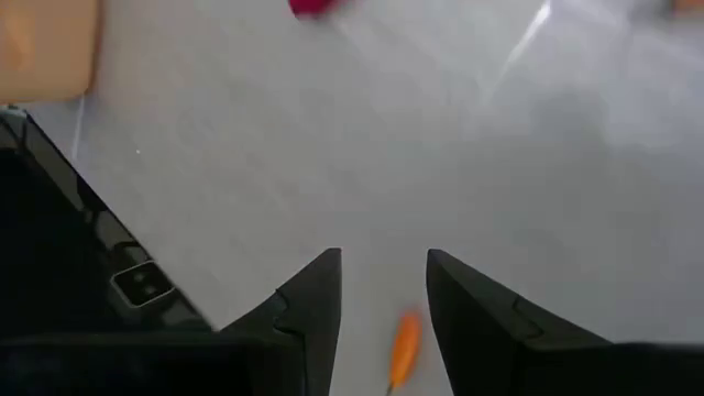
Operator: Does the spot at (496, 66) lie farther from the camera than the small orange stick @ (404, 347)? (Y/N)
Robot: N
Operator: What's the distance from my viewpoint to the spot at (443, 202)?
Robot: approx. 20.1 cm
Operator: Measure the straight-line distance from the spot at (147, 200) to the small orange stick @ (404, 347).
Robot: approx. 27.8 cm
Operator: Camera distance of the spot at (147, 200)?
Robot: approx. 34.7 cm
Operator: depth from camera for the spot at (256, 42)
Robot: approx. 24.4 cm
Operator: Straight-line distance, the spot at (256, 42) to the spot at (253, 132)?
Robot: approx. 6.2 cm
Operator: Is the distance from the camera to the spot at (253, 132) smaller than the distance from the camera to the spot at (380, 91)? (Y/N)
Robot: N
